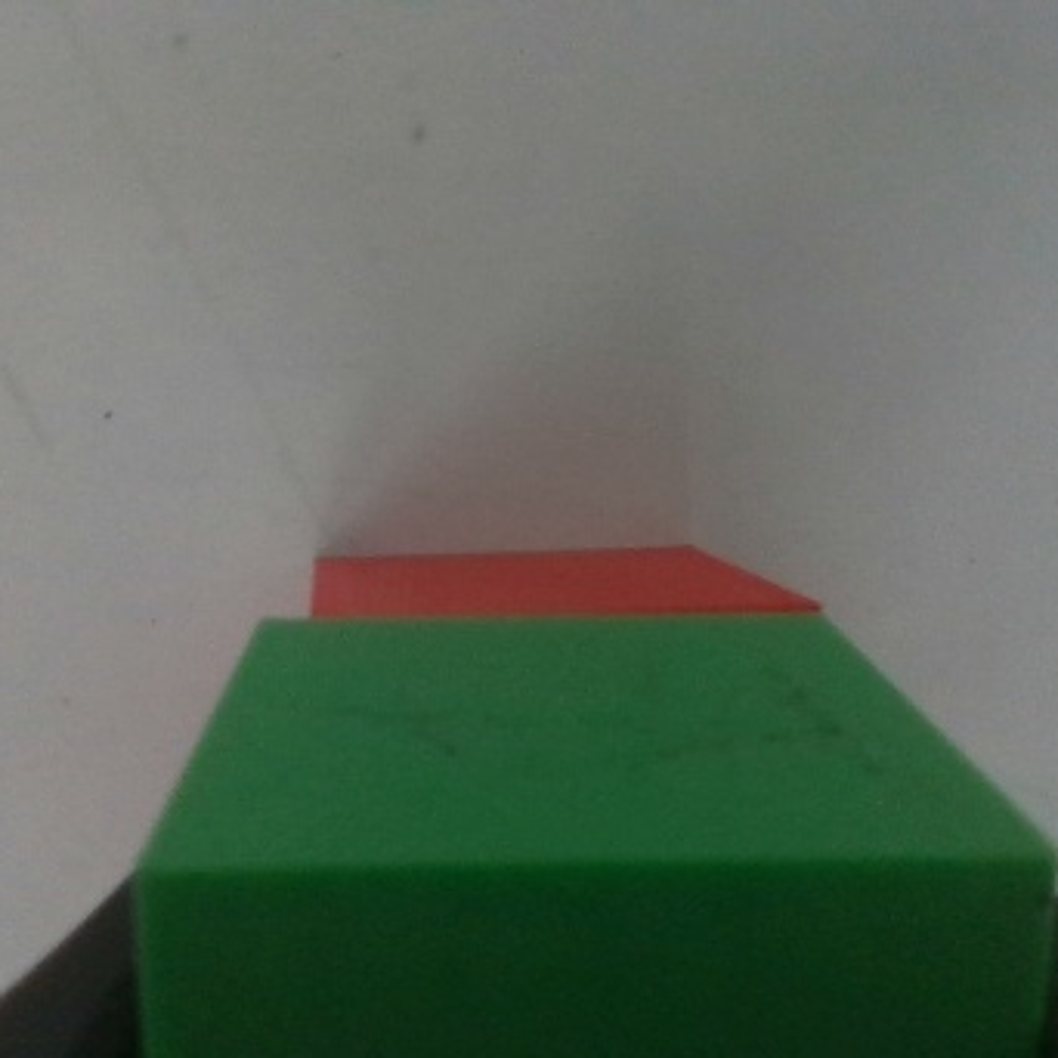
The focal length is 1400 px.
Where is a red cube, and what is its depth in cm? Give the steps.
Pixel: (558, 583)
Edge pixels: (313, 586), (765, 579)
Span in the image = √((765 - 313)² + (586 - 579)²) = 452 px
Real span ≈ 5.7 cm
Depth = focal length × real span / span in the image = 1400 × 5.7 / 452 = 17.7 cm
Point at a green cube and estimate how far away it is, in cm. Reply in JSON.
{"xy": [598, 867], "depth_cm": 8.3}
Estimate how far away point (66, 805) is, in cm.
17.7
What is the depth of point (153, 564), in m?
0.17
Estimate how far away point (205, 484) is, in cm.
17.3
